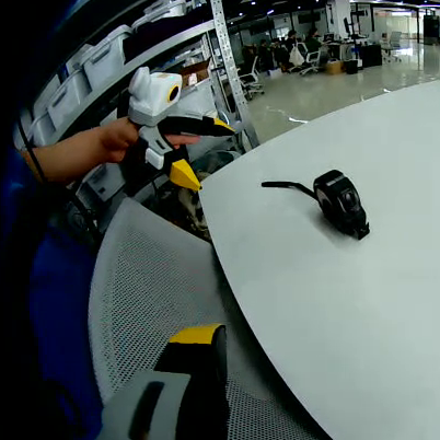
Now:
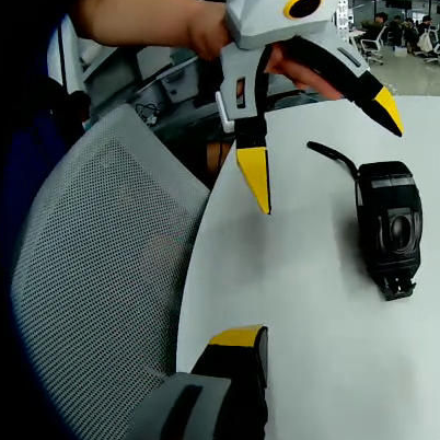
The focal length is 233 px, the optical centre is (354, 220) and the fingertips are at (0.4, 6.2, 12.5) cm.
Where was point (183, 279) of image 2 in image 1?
[230, 292]
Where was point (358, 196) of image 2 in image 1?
[319, 196]
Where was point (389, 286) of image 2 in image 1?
[357, 232]
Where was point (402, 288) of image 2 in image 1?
[363, 229]
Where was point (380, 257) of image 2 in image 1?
[345, 217]
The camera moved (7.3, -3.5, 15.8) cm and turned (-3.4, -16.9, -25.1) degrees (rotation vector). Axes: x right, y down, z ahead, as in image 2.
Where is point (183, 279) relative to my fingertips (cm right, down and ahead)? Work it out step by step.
Same point in image 1: (230, 292)
Lens distortion: too large to triangulate
Depth ≈ 22.8 cm
Right of the camera ≈ -21.5 cm
Down from the camera ≈ 7.5 cm
Offset = (right, down, depth) − fingertips = (-21.5, 7.5, 22.8) − (0.4, 6.2, 12.5) = (-21.9, 1.3, 10.3) cm
Between the fingers? no
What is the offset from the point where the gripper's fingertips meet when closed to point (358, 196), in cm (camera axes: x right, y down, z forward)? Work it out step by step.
Same point in image 1: (319, 196)
Lens distortion: small
Corrected for the turn = (319, 196) rotated by (3.4, 16.9, 25.1) degrees = (403, 184)
Shift in x = 403 − 358 = 45 px
Pixels from centre = 403 − 354 = 49 px
Depth = (focal length × move right − pixels from centre × move ahead) ÷ shift = (233 × 7.3 − 49 × 15.8) ÷ 45 = (1700.9 − 774.2) ÷ 45 = 926.7 ÷ 45 = 20.6 cm
Right of the camera = (x − centre x) × depth ÷ focal length = (358 − 354) × 20.6 ÷ 233 = 0.4 cm
Down from the camera = (y − centre y) × depth ÷ focal length = (196 − 220) × 20.6 ÷ 233 = -2.1 cm
Offset = (right, down, depth) − fingertips = (0.4, -2.1, 20.6) − (0.4, 6.2, 12.5) = (0.0, -8.3, 8.1) cm
Between the fingers? no
